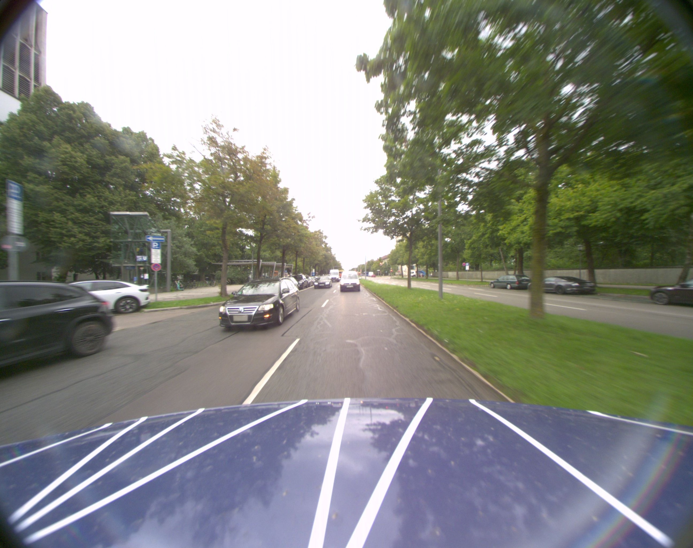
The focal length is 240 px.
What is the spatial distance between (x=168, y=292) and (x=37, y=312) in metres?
20.2

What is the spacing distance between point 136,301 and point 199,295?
8340 mm

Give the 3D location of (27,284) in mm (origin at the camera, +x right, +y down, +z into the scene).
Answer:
(-35853, 886, 27268)

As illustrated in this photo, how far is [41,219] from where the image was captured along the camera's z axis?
2111cm

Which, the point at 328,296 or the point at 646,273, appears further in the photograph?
the point at 646,273

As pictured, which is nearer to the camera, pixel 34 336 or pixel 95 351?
pixel 34 336

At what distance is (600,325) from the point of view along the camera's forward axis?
7.43 m

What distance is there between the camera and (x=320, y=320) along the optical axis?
8.89 metres

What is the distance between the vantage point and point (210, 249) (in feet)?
133

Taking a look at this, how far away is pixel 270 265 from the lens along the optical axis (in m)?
54.3

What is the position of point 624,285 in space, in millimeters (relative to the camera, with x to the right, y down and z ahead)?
(25617, 786, 22518)

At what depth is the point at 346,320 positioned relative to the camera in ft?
28.6

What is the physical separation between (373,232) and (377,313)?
7505 millimetres

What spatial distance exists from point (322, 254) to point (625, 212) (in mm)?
49053

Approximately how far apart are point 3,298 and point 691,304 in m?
22.4

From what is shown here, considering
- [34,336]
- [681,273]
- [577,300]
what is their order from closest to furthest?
[34,336]
[577,300]
[681,273]

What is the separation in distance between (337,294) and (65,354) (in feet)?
50.0

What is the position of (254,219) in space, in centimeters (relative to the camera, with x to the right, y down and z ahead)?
(-687, -423, 1800)

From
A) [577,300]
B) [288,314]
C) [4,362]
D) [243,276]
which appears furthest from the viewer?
[243,276]

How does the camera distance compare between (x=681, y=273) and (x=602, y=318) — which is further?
(x=681, y=273)

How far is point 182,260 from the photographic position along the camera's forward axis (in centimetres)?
2589

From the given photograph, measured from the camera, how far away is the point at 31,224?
74.7ft

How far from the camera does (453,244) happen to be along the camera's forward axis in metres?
41.6
